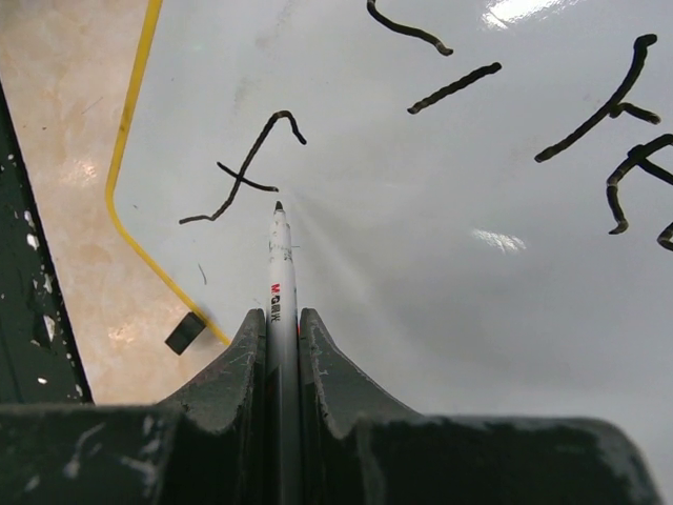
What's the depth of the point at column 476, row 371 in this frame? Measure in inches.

I'd estimate 7.4 inches.

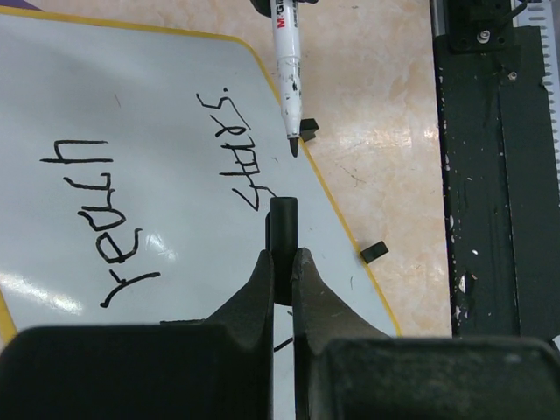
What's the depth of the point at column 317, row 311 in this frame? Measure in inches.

I'd estimate 3.4 inches.

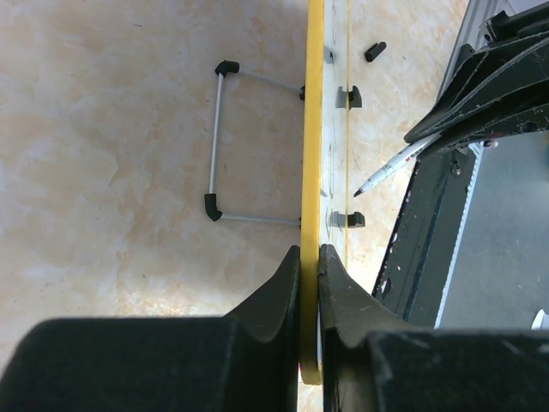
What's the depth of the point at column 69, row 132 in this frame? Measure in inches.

I'd estimate 11.9 inches.

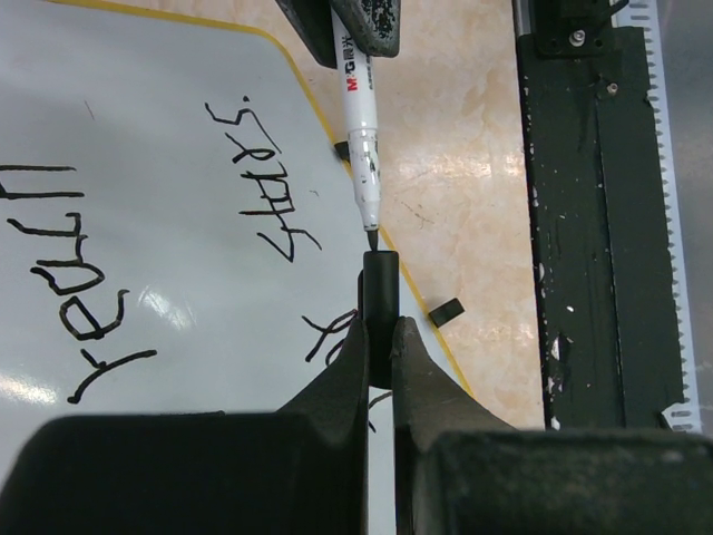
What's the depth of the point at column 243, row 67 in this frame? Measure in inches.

I'd estimate 13.4 inches.

